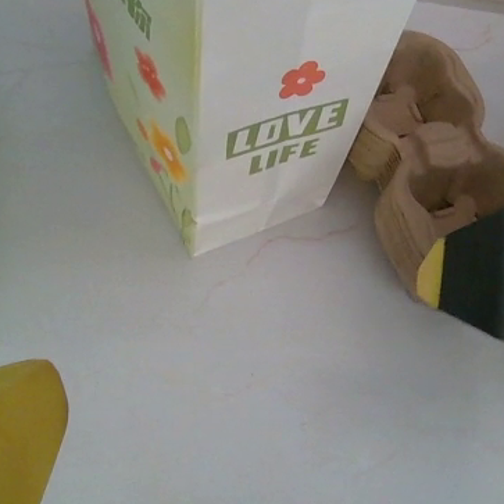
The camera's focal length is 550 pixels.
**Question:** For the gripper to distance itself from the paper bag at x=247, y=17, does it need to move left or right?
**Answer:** right

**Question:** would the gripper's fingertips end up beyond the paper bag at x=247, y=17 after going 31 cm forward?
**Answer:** yes

